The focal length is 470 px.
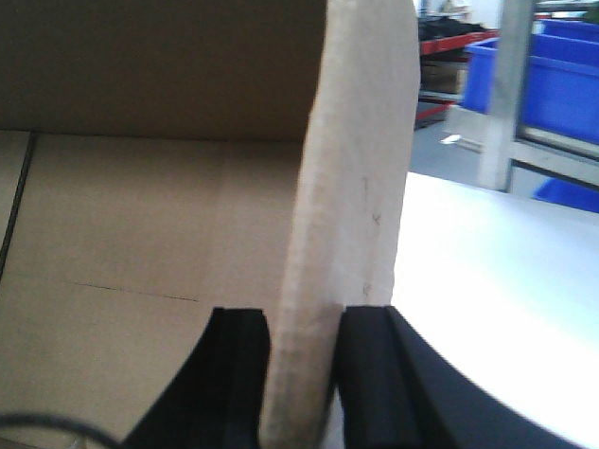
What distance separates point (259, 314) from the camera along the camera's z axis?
0.10 m

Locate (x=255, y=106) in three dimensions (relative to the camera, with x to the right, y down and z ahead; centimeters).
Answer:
(-2.8, -7.5, 29.8)

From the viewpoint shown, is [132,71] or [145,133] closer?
[132,71]

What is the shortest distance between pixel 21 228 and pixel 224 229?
182mm

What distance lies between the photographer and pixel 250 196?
36.1cm

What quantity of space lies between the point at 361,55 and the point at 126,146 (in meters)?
0.34

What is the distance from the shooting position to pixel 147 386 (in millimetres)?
354

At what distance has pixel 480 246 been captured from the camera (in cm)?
79.5

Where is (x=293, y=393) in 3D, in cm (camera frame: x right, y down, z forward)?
(-0.1, 2.8, 8.0)

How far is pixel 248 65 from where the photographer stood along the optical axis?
0.23 meters

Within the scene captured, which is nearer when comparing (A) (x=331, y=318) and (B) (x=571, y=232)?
(A) (x=331, y=318)

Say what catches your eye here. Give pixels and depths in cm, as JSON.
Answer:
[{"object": "white tabletop", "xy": [487, 273], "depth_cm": 73.9}]

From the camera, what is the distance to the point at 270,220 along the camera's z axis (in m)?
0.35

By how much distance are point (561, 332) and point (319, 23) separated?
0.60 m

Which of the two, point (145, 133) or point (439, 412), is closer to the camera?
point (439, 412)

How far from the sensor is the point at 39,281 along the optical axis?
1.284 ft

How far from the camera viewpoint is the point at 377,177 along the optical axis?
14.3 cm

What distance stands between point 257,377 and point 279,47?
0.16 m
